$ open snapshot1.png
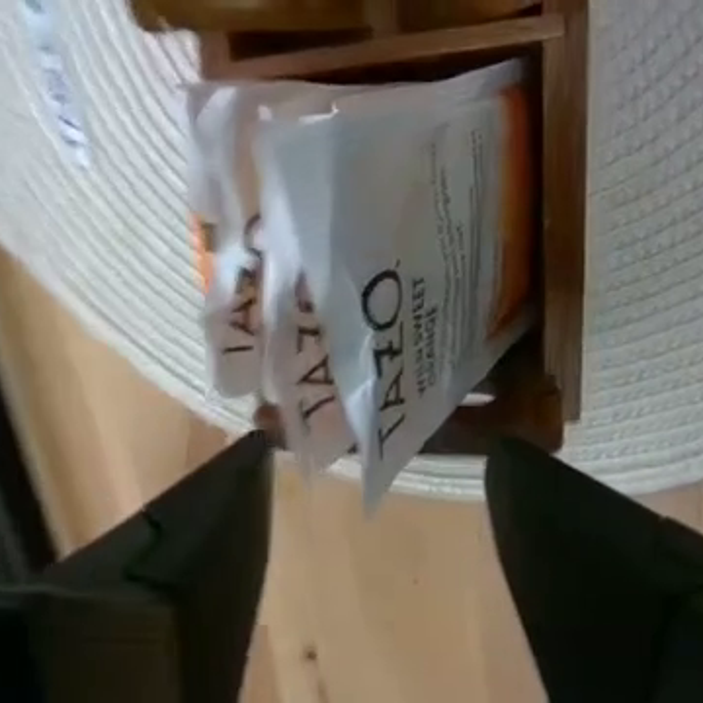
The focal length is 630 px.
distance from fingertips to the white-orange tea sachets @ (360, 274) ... 3.5 centimetres
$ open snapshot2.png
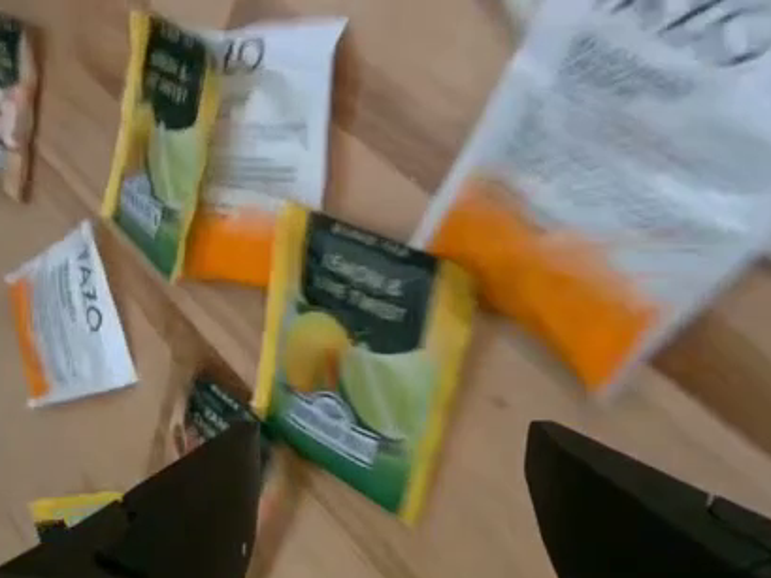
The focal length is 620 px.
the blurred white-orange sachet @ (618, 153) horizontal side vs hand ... right
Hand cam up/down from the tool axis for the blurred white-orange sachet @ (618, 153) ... up
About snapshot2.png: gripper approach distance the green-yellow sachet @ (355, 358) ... 6.2 centimetres
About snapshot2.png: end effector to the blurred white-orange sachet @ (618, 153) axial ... 4.2 centimetres
